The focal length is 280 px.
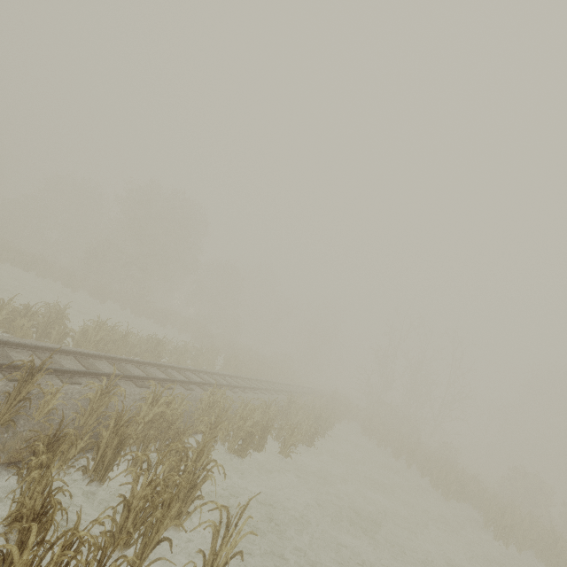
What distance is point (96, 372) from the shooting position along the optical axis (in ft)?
28.1

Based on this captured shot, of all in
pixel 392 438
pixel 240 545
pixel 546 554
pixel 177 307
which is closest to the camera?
pixel 240 545

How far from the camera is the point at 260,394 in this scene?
57.6ft

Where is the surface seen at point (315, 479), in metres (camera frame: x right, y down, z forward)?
(1.36, 8.28, 11.96)

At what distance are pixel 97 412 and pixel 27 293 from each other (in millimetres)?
17998

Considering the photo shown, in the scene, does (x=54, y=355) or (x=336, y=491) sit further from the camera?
(x=336, y=491)

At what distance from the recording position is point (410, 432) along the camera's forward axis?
30.0 meters

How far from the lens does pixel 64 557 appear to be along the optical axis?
10.6 feet

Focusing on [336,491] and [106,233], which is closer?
[336,491]

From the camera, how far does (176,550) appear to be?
18.2 feet

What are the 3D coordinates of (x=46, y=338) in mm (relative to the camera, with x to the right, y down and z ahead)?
(-9861, 2304, 11797)

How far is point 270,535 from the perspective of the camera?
7270 mm

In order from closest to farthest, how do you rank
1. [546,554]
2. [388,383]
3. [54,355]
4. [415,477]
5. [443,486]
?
[54,355], [546,554], [443,486], [415,477], [388,383]

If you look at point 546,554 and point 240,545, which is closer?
point 240,545

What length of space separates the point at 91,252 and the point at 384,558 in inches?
1313

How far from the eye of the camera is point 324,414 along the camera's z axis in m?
19.1
